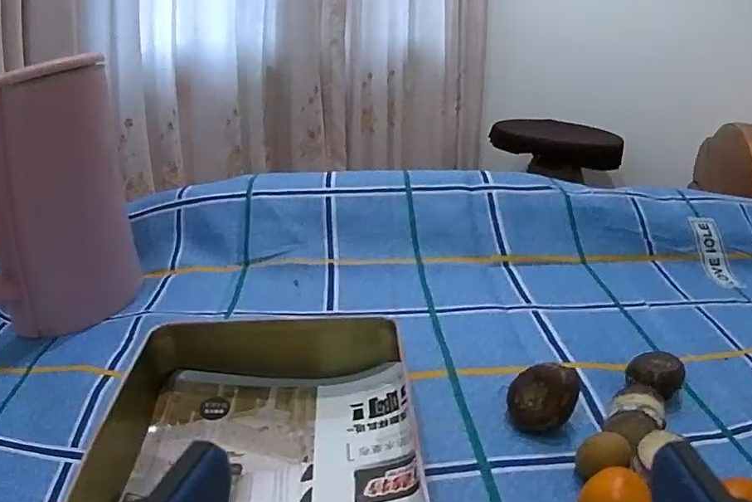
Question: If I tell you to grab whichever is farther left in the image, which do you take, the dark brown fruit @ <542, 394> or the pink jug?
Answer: the pink jug

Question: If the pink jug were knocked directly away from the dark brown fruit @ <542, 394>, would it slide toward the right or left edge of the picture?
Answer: left

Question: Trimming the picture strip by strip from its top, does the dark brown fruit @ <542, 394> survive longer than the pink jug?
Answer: yes

